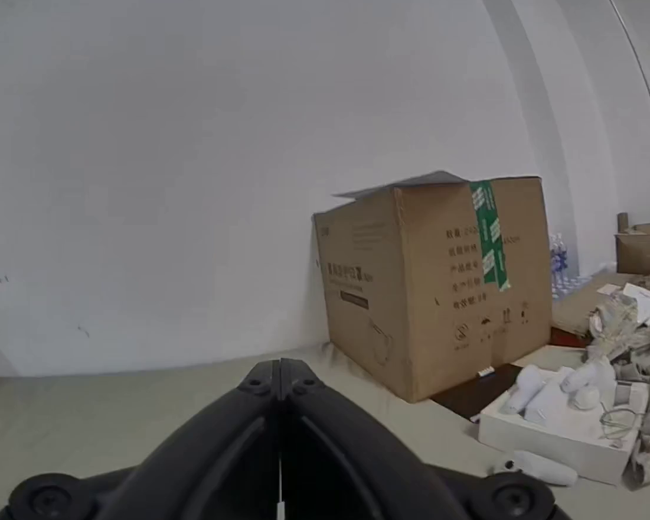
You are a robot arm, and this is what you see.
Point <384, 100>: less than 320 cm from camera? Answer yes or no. yes
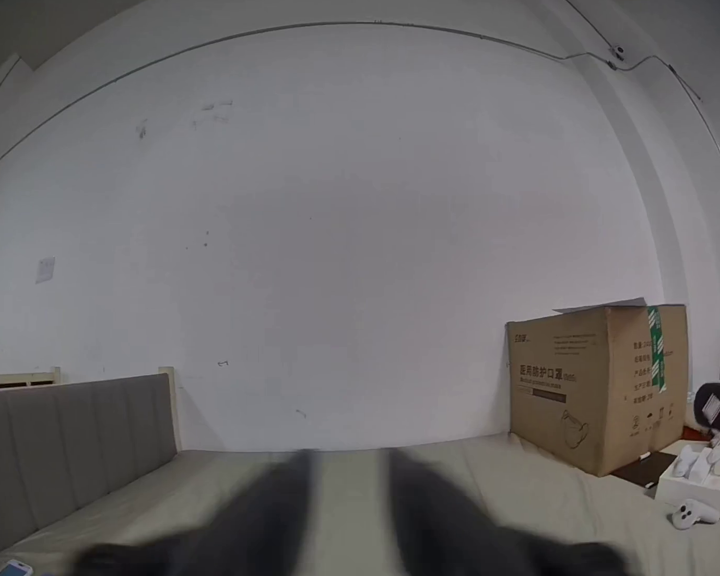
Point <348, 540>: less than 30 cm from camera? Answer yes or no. no
